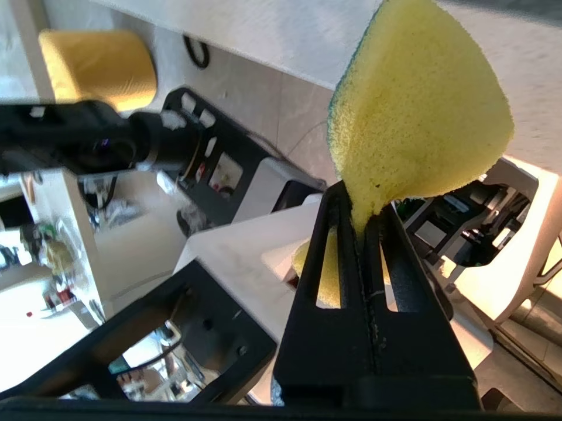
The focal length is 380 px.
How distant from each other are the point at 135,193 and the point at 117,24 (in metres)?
1.386

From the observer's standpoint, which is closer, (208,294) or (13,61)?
(208,294)

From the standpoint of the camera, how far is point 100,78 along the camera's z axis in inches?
79.46

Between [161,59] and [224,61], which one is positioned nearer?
[224,61]

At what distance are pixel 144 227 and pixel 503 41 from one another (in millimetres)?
1961

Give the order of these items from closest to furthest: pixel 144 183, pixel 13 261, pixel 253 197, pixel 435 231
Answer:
pixel 253 197, pixel 435 231, pixel 144 183, pixel 13 261

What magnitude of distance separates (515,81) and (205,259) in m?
0.272

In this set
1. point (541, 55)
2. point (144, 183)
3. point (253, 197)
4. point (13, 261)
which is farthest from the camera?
point (13, 261)

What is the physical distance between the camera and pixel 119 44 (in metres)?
2.120

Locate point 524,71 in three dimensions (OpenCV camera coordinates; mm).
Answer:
(181, -104, 264)

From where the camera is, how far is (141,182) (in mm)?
3196

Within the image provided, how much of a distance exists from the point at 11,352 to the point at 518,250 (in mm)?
4007

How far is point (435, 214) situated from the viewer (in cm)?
101.1

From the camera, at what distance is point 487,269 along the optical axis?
39.30 inches

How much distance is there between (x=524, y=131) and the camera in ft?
0.913

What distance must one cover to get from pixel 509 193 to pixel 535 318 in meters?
0.504

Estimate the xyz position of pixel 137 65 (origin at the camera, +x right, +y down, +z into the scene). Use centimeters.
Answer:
(-78.7, -80.4, 216.9)

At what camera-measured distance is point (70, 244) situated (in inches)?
58.34

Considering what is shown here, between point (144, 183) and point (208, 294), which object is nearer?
point (208, 294)

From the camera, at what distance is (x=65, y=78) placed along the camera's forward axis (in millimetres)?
1926

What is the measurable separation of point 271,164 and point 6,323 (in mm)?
3819

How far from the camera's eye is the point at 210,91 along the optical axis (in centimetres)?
197.4

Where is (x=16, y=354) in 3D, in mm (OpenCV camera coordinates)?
(-2272, 1249, 3464)
